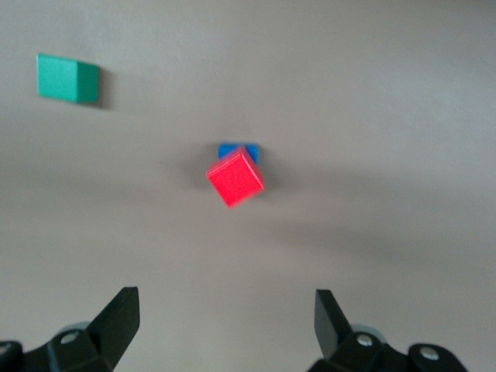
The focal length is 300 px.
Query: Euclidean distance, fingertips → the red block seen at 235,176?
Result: 7.4 in
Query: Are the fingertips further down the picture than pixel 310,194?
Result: yep
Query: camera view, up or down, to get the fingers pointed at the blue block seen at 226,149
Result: up
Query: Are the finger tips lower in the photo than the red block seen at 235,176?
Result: yep
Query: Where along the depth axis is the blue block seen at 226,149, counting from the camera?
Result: 15.1 in
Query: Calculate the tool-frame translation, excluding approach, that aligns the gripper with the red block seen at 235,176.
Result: 0.2 in left / 2.0 in up
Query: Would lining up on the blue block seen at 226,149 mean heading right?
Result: nope
